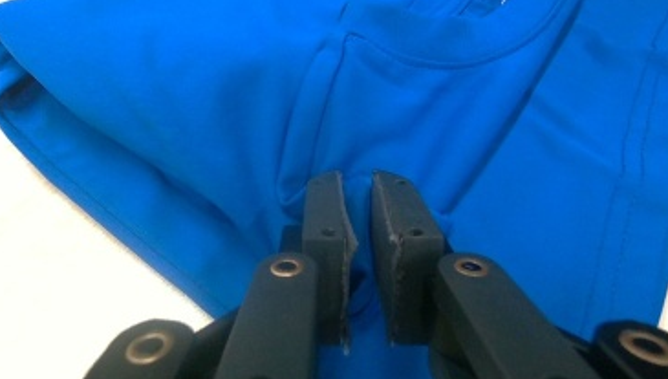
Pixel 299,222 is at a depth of 9.5 cm.
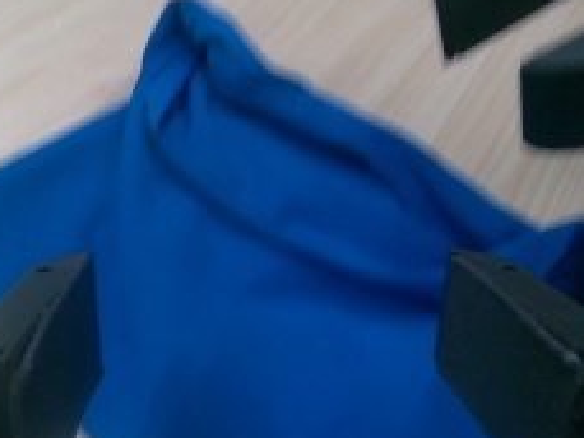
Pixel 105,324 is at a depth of 15.6 cm.
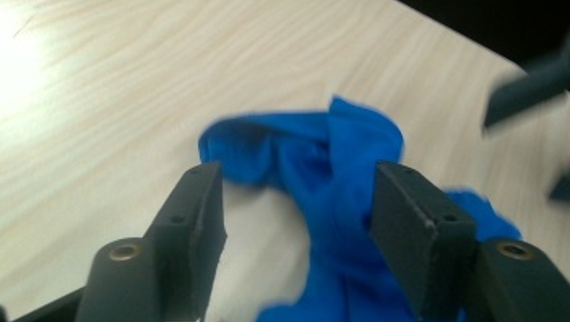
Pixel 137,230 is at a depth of 16.0 cm.
